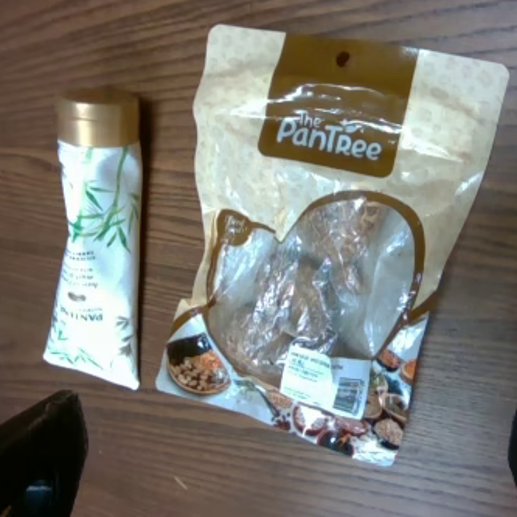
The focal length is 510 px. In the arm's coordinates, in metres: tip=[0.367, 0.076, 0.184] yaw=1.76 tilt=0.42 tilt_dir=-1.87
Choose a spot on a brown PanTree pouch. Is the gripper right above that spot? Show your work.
Brown PanTree pouch: at (346, 123)
Where the gripper would land: (425, 227)
Gap right in the picture ≈ -0.040 m
Gap up in the picture ≈ 0.051 m
Picture right, in the arm's axes = (cos(yaw), sin(yaw)) = (cos(1.76), sin(1.76)) = (-0.188, 0.982)
Picture up, in the arm's axes = (-sin(yaw), cos(yaw)) = (-0.982, -0.188)
Move = gap right × picture right + gap up × picture up = -0.040 × (-0.188, 0.982) + 0.051 × (-0.982, -0.188) = (-0.043, -0.049) m
Goal = tip + move = (0.367, 0.076) + (-0.043, -0.049) = (0.324, 0.027) m
Length of the move = √((-0.043)² + (-0.049)²) = 0.065 m
Lined up (within 0.02 m)? 0.065 ≥ 0.02, so no
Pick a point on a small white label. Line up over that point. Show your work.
Small white label: at (325, 382)
Where the gripper would land: (425, 227)
Gap right in the picture ≈ -0.047 m
Gap up in the picture ≈ -0.092 m
Picture right, in the arm's axes = (cos(yaw), sin(yaw)) = (cos(1.76), sin(1.76)) = (-0.188, 0.982)
Picture up, in the arm's axes = (-sin(yaw), cos(yaw)) = (-0.982, -0.188)
Move = gap right × picture right + gap up × picture up = -0.047 × (-0.188, 0.982) + (-0.092) × (-0.982, -0.188) = (0.099, -0.029) m
Goal = tip + move = (0.367, 0.076) + (0.099, -0.029) = (0.466, 0.047) m
Length of the move = √(0.099² + (-0.029)²) = 0.103 m
Already lined up (within 0.02 m)? 0.103 ≥ 0.02, so no
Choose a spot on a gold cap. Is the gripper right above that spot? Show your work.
Gold cap: at (98, 111)
Where the gripper would land: (425, 227)
Gap right in the picture ≈ -0.182 m
Gap up in the picture ≈ 0.057 m
Picture right, in the arm's axes = (cos(yaw), sin(yaw)) = (cos(1.76), sin(1.76)) = (-0.188, 0.982)
Picture up, in the arm's axes = (-sin(yaw), cos(yaw)) = (-0.982, -0.188)
Move = gap right × picture right + gap up × picture up = -0.182 × (-0.188, 0.982) + 0.057 × (-0.982, -0.188) = (-0.022, -0.189) m
Goal = tip + move = (0.367, 0.076) + (-0.022, -0.189) = (0.345, -0.113) m
Length of the move = √((-0.022)² + (-0.189)²) = 0.190 m
Lined up (within 0.02 m)? 0.190 ≥ 0.02, so no
